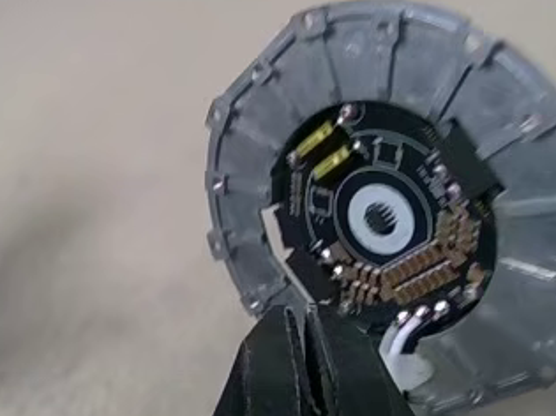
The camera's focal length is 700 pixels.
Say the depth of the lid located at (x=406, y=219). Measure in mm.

The lid located at (x=406, y=219) sits about 136 millimeters away.

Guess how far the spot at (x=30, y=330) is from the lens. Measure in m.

Around 0.276 meters.

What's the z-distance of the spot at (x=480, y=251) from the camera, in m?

0.128 meters or so.

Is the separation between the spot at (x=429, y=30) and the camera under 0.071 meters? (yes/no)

No

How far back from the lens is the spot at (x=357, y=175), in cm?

14.0 centimeters.

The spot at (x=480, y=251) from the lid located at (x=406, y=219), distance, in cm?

The distance is about 1.5 centimeters.

